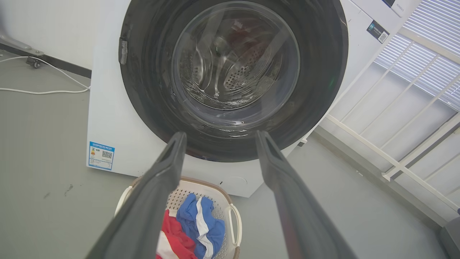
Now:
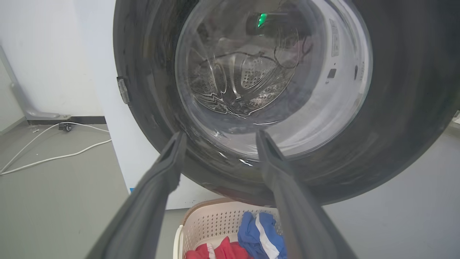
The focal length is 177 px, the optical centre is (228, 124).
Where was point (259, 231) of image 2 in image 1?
[197, 210]
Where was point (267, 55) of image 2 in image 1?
[251, 69]
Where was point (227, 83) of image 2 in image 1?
[211, 79]
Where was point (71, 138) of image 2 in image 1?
[36, 76]
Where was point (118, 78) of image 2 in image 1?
[122, 39]
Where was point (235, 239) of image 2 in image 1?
[174, 215]
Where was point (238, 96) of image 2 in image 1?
[217, 93]
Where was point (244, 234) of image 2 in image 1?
[184, 211]
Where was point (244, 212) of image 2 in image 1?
[190, 193]
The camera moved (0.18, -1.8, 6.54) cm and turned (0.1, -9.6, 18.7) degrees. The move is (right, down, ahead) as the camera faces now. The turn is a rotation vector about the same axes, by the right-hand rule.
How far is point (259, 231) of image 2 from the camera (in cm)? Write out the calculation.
Match in image 1: (197, 210)
Lens distortion: small
Without the rotation = (197, 210) rotated by (-0.1, 9.6, -18.7) degrees = (256, 211)
Parallax in y = 211 - 231 = -20 px
Pixels from centre = 211 - 124 = 87 px
Depth = (focal length × move down - pixels from centre × move ahead) / parallax = (177 × (-1.8) - 87 × 6.54) / (-20) = (-318.6 - 568.98) / (-20) = -887.58 / (-20) = 44.4 cm
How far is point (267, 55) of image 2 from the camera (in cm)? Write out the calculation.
Match in image 1: (251, 69)
Lens distortion: small
Without the rotation = (251, 69) rotated by (-0.1, 9.6, -18.7) degrees = (262, 58)
Parallax in x = 262 - 267 = -5 px, too small to triangulate
Estimated depth ≈ 38.6 cm
